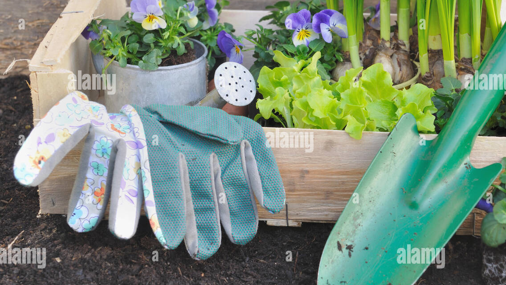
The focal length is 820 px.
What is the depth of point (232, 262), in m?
0.684
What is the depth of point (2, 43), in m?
0.954
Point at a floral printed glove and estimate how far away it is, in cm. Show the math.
Location: (95, 163)
Edges: (48, 111), (135, 230)
Apparent span = √((135 - 48)² + (230 - 111)²) = 147 px
Actual span ≈ 11.4 cm
Depth = focal length × actual span / apparent span = 820 × 11.4 / 147 = 63.6 cm
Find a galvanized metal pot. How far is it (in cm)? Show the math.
Location: (155, 82)
Edges: (104, 91), (206, 77)
Apparent span = √((206 - 104)² + (91 - 77)²) = 103 px
Actual span ≈ 9.5 cm
Depth = focal length × actual span / apparent span = 820 × 9.5 / 103 = 75.6 cm
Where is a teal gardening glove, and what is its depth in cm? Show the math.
Location: (204, 175)
Edges: (153, 105), (250, 239)
Apparent span = √((250 - 153)² + (239 - 105)²) = 165 px
Actual span ≈ 13.3 cm
Depth = focal length × actual span / apparent span = 820 × 13.3 / 165 = 66.1 cm
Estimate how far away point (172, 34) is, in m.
0.760
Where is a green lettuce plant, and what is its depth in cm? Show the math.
Location: (339, 97)
Edges: (259, 88), (434, 109)
Apparent span = √((434 - 259)² + (109 - 88)²) = 176 px
Actual span ≈ 15.5 cm
Depth = focal length × actual span / apparent span = 820 × 15.5 / 176 = 72.2 cm
